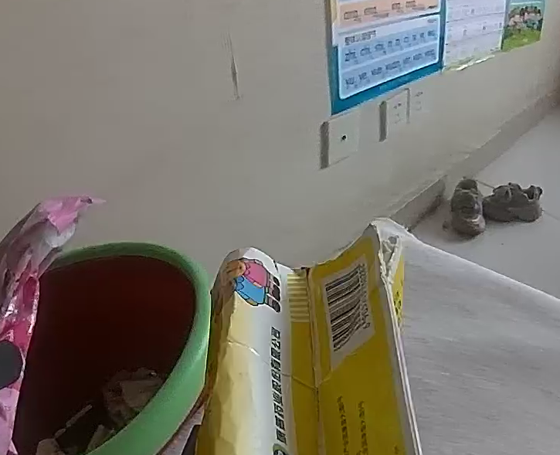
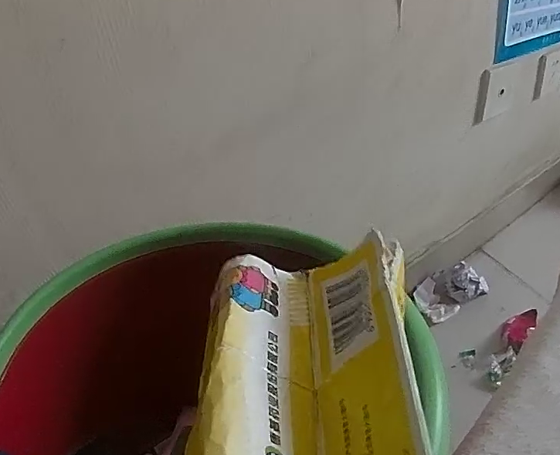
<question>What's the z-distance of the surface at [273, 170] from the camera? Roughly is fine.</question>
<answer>47 centimeters</answer>
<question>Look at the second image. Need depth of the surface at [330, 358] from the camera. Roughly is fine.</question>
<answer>11 centimeters</answer>
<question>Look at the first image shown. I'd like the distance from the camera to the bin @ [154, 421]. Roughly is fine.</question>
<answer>24 centimeters</answer>
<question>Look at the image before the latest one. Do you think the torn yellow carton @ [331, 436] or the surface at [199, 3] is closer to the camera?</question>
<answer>the torn yellow carton @ [331, 436]</answer>
